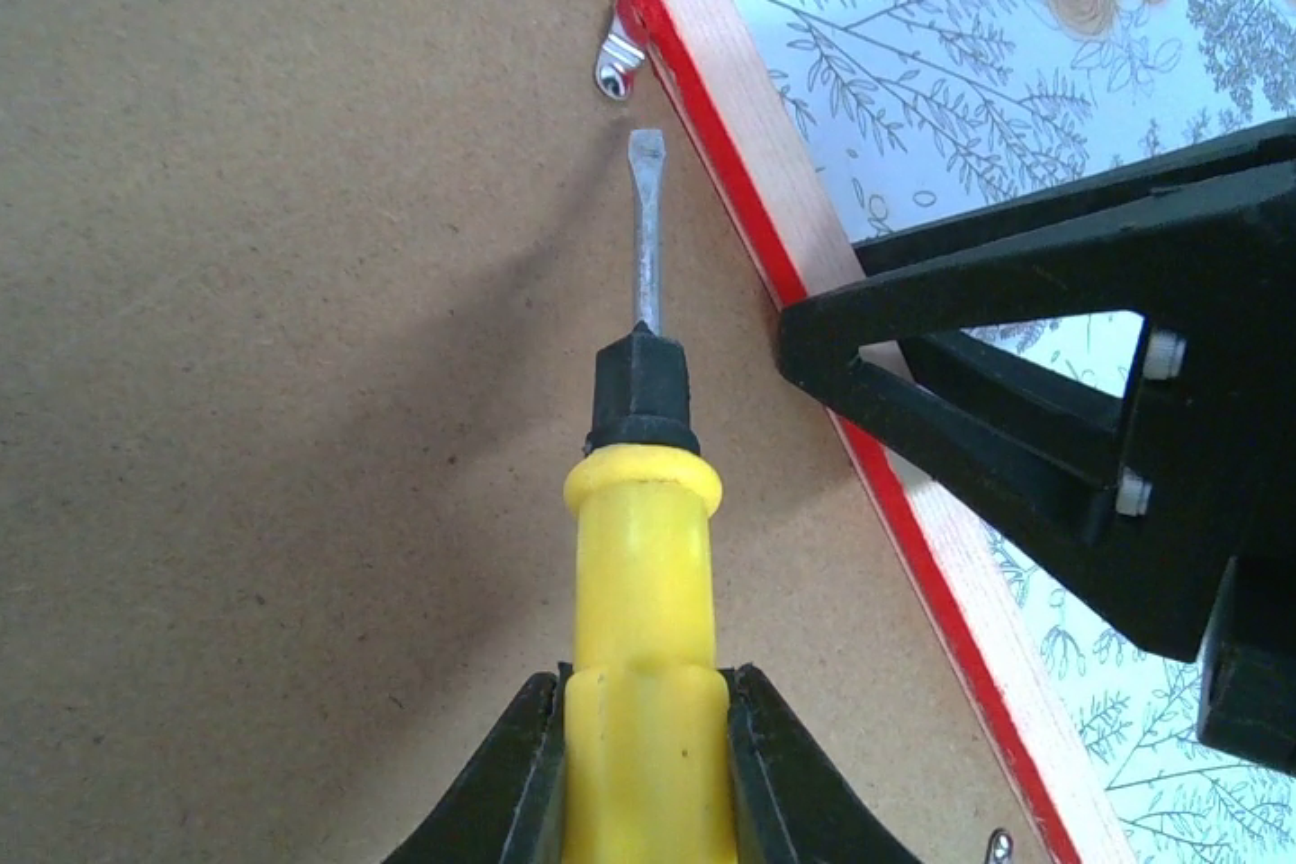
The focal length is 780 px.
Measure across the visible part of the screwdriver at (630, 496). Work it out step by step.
Actual span ≈ 1.9 cm
Opposite edges: (566, 496), (720, 496)
Span in pixels = 720 − 566 = 154 px
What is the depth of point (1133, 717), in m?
0.209
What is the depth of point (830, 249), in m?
0.149
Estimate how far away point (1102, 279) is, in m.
0.099
